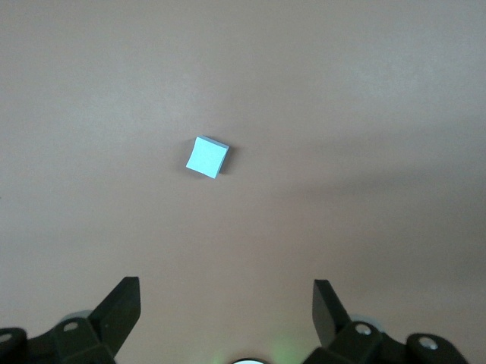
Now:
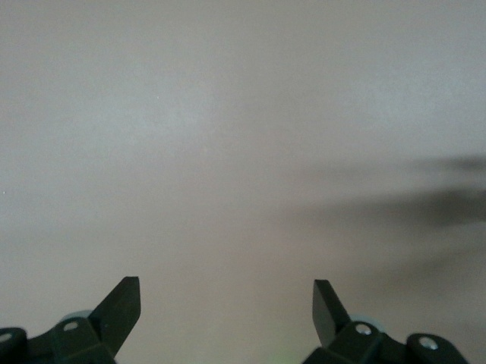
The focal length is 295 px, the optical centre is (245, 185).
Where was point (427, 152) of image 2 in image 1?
[412, 130]
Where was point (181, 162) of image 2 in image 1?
[170, 156]
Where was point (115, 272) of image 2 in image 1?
[116, 269]
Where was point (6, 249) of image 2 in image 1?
[7, 252]
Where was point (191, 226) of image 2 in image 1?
[186, 218]
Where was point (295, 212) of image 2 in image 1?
[286, 197]
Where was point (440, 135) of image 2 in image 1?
[424, 112]
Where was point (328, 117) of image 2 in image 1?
[313, 101]
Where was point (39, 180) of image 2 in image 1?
[33, 183]
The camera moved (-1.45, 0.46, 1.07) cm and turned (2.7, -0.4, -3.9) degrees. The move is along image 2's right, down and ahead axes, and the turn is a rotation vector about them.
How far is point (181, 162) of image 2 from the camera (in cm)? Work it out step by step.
Match in image 1: (170, 156)
Lens distortion: small
With the camera's turn undone = (170, 156) rotated by (-2.7, 0.4, 3.9) degrees = (174, 165)
Shift in x = 174 - 181 = -7 px, too small to triangulate
Depth by eye ≈ 59.2 cm
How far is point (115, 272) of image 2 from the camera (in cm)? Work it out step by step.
Match in image 1: (116, 269)
Lens distortion: small
With the camera's turn undone = (116, 269) rotated by (-2.7, 0.4, 3.9) degrees = (111, 275)
Shift in x = 111 - 115 = -4 px, too small to triangulate
Depth by eye ≈ 62.7 cm
